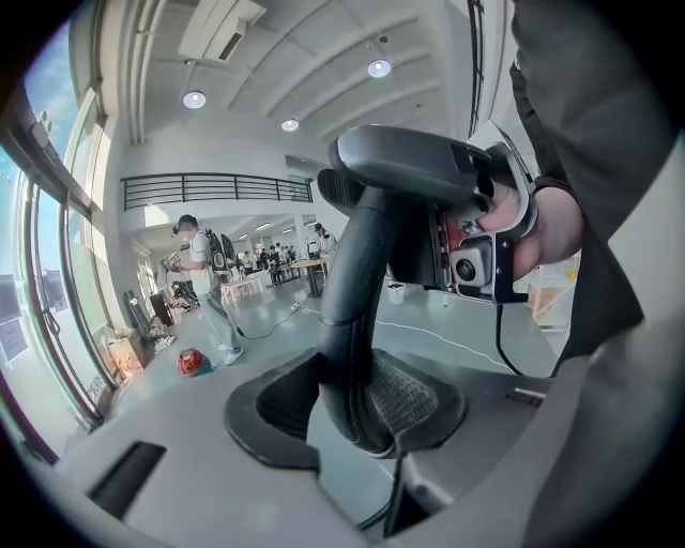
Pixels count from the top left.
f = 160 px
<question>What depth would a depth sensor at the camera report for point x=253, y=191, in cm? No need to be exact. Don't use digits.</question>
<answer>Four hundred fifty-seven centimetres.</answer>
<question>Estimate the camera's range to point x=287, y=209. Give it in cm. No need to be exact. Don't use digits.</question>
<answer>Five hundred forty-nine centimetres.</answer>
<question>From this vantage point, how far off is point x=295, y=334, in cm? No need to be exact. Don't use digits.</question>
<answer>Two hundred four centimetres.</answer>
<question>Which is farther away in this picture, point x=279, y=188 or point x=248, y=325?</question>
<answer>Point x=279, y=188.</answer>
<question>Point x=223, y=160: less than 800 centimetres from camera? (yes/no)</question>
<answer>Yes.</answer>
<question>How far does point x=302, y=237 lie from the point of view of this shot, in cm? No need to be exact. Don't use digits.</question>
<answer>Six hundred centimetres.</answer>
